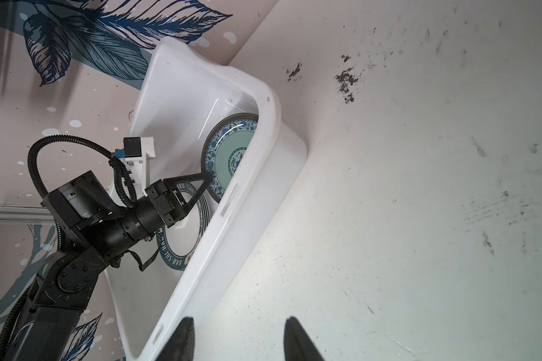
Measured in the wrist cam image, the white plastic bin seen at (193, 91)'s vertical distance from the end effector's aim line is 0.06 m up.
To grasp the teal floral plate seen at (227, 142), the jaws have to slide left.
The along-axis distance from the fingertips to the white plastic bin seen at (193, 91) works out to 0.43 m.
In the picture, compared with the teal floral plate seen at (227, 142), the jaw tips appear lower.
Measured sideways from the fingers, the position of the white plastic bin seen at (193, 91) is 0.08 m left.
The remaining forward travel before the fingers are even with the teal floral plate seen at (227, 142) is 0.31 m.
